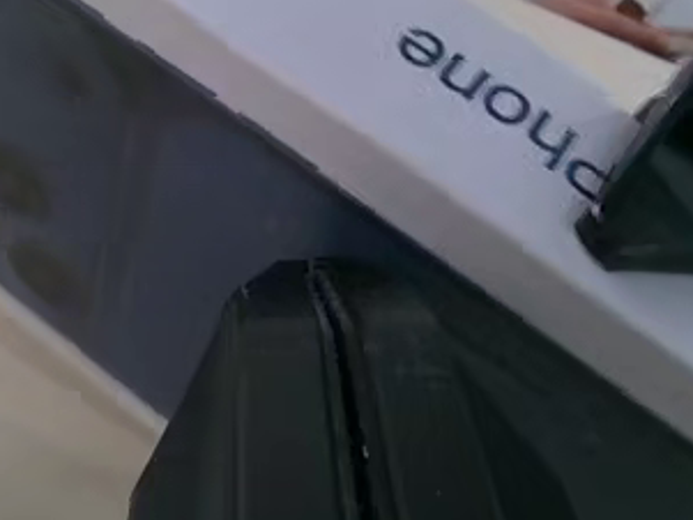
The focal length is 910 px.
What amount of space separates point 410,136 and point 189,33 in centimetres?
2.5

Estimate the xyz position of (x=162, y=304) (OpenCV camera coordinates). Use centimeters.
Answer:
(-2.5, 0.6, 12.4)

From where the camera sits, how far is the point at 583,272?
0.297ft

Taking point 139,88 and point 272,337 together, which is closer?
point 272,337

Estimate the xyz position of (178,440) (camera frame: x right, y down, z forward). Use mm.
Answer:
(-13, 14, 71)

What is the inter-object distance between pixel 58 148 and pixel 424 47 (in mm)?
49

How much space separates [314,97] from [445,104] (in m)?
0.014

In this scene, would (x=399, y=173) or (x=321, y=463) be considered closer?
(x=321, y=463)

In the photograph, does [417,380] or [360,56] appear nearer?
[417,380]

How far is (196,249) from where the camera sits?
0.369 ft

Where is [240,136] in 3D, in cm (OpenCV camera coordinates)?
(-1.1, -1.3, 9.7)

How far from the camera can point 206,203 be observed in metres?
0.106

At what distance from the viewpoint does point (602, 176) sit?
0.316 ft

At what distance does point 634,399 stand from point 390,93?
3.9cm

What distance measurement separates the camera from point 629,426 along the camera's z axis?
96 mm

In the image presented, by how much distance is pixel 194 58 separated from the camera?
0.093 metres

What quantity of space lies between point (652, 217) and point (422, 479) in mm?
39

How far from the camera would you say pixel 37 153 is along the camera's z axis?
11.6cm

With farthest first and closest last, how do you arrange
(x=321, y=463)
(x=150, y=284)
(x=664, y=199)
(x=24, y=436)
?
(x=24, y=436) → (x=150, y=284) → (x=664, y=199) → (x=321, y=463)

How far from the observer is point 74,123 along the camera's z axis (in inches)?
4.25

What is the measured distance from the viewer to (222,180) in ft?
0.336

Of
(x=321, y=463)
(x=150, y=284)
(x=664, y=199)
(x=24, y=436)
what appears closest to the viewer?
(x=321, y=463)

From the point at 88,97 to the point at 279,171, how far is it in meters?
0.026
